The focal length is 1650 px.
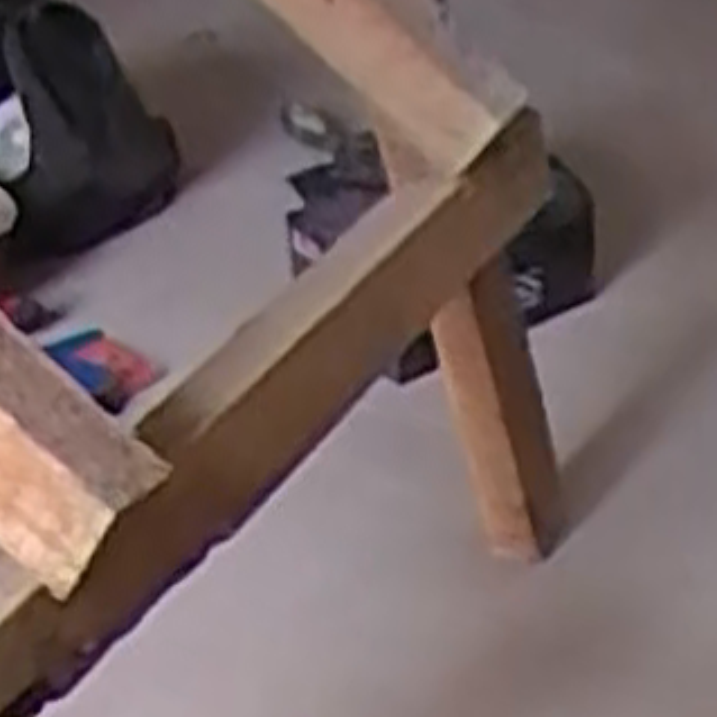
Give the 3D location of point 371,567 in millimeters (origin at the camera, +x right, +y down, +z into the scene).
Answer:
(9, 142, 1112)

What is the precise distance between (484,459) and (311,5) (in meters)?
0.341

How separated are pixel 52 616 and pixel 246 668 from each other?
41.3 centimetres

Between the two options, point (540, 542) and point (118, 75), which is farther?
point (118, 75)

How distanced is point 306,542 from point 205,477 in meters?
0.427

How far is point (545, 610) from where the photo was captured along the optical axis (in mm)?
1112

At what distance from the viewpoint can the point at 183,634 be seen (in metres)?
1.044

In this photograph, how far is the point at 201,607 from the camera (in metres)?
1.058

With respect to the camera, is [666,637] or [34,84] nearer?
[666,637]

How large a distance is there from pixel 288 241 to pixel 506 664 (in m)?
0.424

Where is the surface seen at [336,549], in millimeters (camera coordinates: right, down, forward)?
(-15, 129, 1111)

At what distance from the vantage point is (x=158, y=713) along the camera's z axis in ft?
3.355

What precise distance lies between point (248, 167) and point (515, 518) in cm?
43.6

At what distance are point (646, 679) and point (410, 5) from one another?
0.477 m

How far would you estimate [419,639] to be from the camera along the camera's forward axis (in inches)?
42.64

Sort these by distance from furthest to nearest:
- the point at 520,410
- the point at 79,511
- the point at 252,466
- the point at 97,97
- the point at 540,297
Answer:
the point at 97,97 → the point at 540,297 → the point at 520,410 → the point at 252,466 → the point at 79,511

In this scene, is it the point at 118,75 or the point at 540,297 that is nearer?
the point at 540,297

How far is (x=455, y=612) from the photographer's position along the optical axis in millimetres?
1101

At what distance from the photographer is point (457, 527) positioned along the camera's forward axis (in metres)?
1.141

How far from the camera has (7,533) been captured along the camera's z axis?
0.621 meters

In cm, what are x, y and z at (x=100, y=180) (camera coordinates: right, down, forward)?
(-22.0, -15.1, 143.9)

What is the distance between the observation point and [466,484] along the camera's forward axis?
1180 mm

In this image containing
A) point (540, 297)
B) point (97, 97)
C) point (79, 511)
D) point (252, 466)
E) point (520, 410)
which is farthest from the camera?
point (97, 97)
